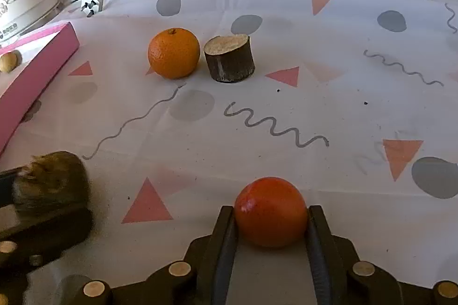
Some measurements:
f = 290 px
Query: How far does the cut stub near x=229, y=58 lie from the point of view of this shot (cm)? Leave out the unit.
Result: 18.6
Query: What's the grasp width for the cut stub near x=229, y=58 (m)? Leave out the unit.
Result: 0.032
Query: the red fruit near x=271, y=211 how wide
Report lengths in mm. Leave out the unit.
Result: 29
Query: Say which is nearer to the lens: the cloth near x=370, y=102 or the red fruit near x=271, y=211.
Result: red fruit
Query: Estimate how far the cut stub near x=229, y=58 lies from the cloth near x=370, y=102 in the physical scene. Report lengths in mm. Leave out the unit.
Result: 97
